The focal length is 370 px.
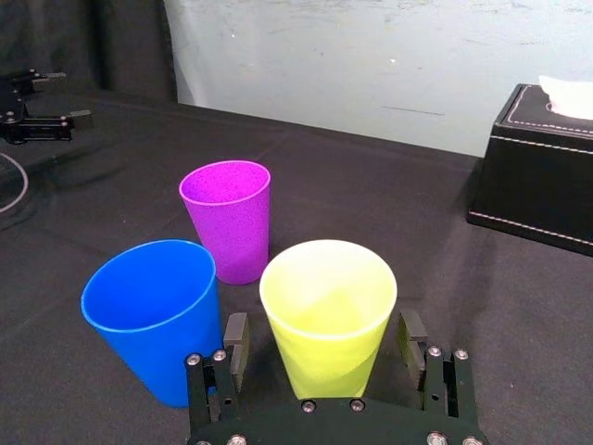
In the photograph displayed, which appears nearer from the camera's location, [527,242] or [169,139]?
[527,242]

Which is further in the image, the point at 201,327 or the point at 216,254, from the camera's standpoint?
the point at 216,254

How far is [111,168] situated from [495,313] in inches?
18.08

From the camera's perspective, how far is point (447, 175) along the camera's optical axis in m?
0.412

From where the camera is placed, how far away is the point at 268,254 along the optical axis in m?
0.298

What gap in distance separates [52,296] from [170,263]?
0.485 feet

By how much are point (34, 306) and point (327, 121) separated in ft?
2.283

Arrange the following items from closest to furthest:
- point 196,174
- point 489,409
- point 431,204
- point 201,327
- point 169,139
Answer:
1. point 201,327
2. point 489,409
3. point 196,174
4. point 431,204
5. point 169,139

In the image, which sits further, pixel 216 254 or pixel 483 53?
pixel 483 53

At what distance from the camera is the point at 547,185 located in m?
0.285

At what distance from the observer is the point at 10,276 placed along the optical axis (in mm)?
308

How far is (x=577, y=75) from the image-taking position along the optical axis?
553 millimetres

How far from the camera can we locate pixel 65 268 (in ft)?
1.031

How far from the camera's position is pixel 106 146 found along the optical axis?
0.528 m

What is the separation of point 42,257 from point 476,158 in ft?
1.559

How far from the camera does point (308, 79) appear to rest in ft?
2.666

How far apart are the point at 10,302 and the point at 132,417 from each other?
16.0 cm

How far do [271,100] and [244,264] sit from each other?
715mm

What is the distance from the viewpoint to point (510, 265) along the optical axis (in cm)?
29.2

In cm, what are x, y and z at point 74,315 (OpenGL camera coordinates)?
(-16.9, -6.5, -27.0)

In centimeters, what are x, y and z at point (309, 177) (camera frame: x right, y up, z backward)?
(1.1, 5.9, -42.3)

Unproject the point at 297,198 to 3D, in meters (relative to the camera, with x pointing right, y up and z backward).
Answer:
(-0.002, 0.031, -0.389)

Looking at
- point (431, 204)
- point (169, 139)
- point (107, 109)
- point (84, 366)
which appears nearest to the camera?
point (84, 366)
